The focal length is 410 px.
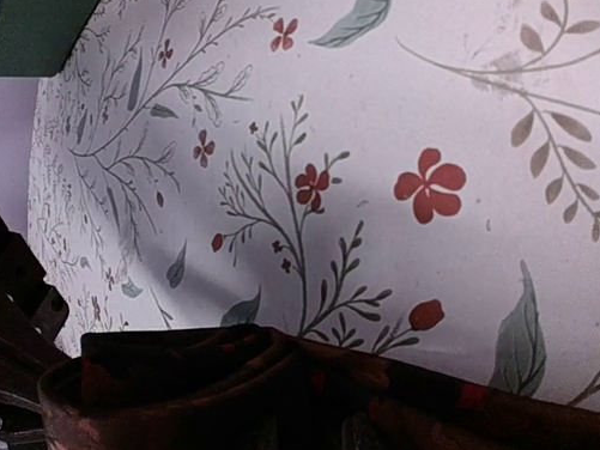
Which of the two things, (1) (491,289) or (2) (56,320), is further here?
(2) (56,320)

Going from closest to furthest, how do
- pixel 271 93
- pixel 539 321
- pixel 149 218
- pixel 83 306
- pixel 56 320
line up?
1. pixel 539 321
2. pixel 271 93
3. pixel 56 320
4. pixel 149 218
5. pixel 83 306

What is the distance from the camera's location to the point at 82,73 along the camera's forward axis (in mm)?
284

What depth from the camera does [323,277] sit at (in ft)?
0.363

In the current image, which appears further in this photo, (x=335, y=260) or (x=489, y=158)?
(x=335, y=260)

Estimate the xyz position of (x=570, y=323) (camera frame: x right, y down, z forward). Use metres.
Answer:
(0.052, 0.019, 0.066)

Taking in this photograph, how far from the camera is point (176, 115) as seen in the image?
0.166 m

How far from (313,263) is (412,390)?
4.4cm

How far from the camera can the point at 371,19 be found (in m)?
0.095

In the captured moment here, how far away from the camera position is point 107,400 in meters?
0.070

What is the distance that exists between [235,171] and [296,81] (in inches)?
1.52

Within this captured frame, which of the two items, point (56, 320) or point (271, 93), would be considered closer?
point (271, 93)

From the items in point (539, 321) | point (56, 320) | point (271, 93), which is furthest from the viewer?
point (56, 320)

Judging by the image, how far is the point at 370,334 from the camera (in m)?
0.100

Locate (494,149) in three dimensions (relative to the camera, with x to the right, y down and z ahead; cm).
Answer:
(4.0, -1.5, 7.6)

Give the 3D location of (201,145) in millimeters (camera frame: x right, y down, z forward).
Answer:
(-38, -30, 151)

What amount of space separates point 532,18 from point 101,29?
28.5cm

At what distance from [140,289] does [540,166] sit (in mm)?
189

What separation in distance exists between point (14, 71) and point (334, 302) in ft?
1.251

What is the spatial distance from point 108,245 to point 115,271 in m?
0.018

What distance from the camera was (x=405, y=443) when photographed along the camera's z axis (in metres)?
0.083

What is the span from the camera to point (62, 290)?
0.343 metres

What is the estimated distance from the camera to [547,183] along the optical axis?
0.225ft
